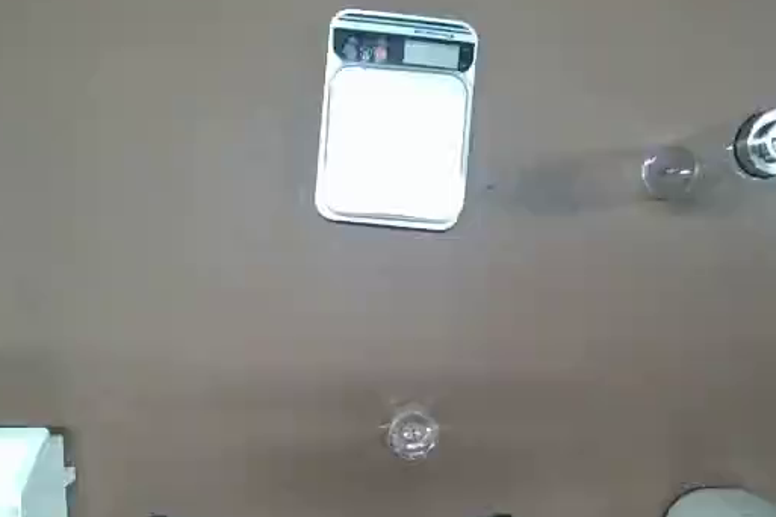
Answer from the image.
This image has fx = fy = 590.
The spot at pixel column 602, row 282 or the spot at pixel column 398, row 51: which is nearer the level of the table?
The spot at pixel column 602, row 282
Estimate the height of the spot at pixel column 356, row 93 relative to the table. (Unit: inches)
1.2 inches
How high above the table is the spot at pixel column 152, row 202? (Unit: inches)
0.0 inches
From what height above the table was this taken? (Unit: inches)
24.8 inches
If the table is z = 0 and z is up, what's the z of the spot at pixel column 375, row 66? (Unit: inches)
1.1 inches
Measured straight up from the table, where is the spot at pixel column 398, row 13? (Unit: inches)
0.7 inches
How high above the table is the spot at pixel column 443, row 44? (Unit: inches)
0.8 inches
